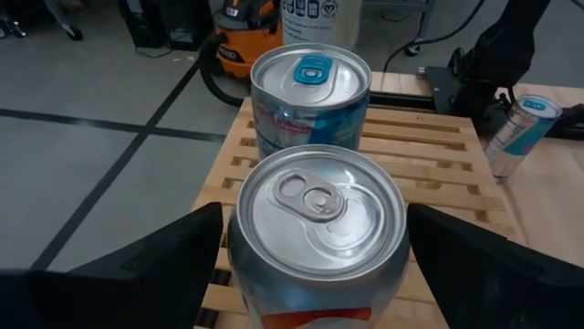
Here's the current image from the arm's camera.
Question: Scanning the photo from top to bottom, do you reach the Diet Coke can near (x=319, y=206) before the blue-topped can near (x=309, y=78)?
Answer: No.

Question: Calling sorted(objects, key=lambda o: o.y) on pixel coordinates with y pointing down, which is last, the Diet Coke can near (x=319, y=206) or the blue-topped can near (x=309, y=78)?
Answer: The Diet Coke can.

